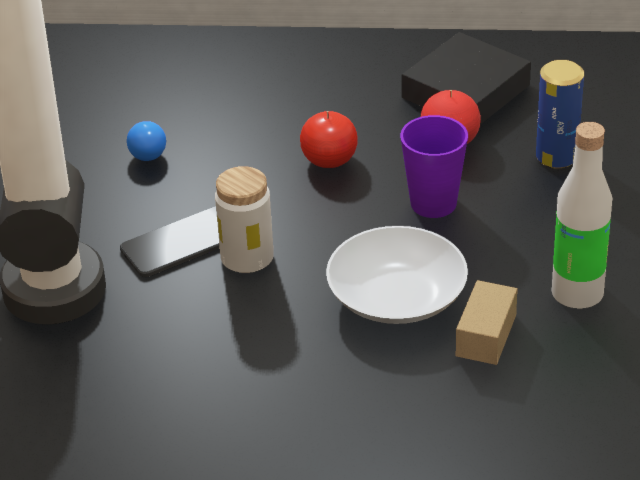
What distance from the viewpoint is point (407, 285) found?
6.732ft

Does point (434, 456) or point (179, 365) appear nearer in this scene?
point (434, 456)

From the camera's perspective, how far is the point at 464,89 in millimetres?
2289

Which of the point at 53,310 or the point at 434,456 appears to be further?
the point at 53,310

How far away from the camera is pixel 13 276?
6.697 ft

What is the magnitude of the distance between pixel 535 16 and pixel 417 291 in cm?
77.2

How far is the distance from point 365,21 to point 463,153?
2.131 feet

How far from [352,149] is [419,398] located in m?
0.415

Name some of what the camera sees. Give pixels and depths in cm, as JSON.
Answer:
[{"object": "phone", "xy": [173, 243], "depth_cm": 211.9}, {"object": "bottle", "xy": [582, 224], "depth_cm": 193.8}]

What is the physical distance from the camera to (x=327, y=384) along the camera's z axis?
1.937m

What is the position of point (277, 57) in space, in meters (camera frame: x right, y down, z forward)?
(-0.059, -0.252, 2.430)

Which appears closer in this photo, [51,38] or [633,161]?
[633,161]

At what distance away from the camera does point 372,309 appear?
2.022 m

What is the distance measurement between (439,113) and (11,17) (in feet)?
2.074

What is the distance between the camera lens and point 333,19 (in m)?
2.702

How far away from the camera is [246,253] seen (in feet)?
6.751

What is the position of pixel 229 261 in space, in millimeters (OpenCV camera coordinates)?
(-106, 25, 2074)

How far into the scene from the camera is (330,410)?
1.907m
